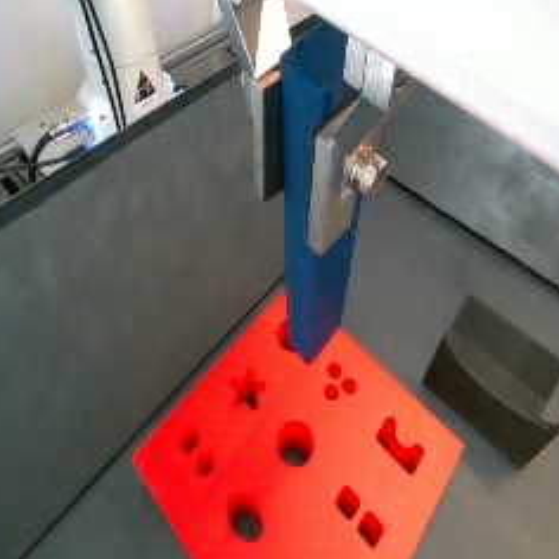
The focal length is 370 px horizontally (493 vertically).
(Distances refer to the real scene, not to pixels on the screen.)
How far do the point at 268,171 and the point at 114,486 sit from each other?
35.6 cm

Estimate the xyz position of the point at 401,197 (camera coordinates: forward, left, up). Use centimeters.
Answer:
(62.2, -20.5, 10.3)

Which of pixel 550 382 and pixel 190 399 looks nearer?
pixel 190 399

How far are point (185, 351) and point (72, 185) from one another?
185 mm

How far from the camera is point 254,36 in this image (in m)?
0.12

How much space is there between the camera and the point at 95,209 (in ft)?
1.30

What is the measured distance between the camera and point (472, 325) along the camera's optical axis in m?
0.47

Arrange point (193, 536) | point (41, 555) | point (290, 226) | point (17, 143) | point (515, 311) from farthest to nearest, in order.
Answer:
point (17, 143) → point (515, 311) → point (41, 555) → point (193, 536) → point (290, 226)

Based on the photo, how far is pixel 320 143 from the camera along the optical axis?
114 mm

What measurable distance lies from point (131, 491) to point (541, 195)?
0.61 meters

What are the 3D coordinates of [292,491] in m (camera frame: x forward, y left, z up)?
(0.340, -0.012, -0.146)

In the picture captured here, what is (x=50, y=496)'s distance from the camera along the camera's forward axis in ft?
1.20

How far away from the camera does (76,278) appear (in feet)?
1.26

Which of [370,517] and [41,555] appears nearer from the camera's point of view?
[370,517]

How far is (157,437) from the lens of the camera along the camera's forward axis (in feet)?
1.20

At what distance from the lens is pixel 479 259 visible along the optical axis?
553mm

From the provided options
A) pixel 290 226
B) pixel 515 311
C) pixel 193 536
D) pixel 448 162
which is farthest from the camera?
pixel 448 162

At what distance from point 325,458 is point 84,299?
0.28m

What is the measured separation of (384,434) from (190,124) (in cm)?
35.2

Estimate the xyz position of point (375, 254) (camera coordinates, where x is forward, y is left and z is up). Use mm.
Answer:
(557, -144, 28)

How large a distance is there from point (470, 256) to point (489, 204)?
6.8 centimetres

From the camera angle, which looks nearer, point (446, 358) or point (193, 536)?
point (193, 536)

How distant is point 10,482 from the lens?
1.144 feet
